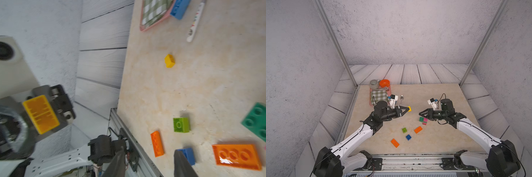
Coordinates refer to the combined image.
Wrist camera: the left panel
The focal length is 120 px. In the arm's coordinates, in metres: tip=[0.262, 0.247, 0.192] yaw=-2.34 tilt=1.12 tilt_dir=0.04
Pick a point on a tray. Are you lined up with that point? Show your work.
Tray: pixel (153, 25)
Going straight down, the gripper lands at: (245, 134)
Offset right in the image ≈ -0.232 m
Offset up in the image ≈ 0.316 m
Image right, in the arm's axes = (cos(yaw), sin(yaw)) = (cos(-2.34), sin(-2.34)) = (-0.696, -0.718)
Image up, in the arm's axes = (-sin(yaw), cos(yaw)) = (0.718, -0.696)
Move = offset right × image right + offset up × image up = -0.232 × (-0.696, -0.718) + 0.316 × (0.718, -0.696) = (0.388, -0.053) m
Goal = tip + move = (0.262, 0.247) + (0.388, -0.053) = (0.650, 0.194) m
Length of the move = √(0.388² + (-0.053)²) = 0.392 m
Lined up (within 0.02 m)? 0.392 ≥ 0.02, so no
